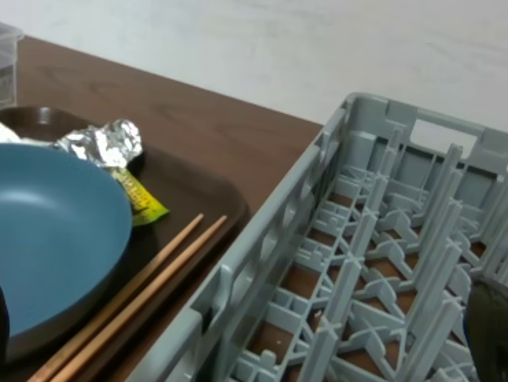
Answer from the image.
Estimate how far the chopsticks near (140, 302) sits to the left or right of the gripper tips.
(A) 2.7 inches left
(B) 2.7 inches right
A
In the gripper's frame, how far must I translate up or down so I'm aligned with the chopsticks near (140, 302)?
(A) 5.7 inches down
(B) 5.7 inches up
A
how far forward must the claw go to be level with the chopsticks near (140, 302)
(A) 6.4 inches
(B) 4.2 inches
A
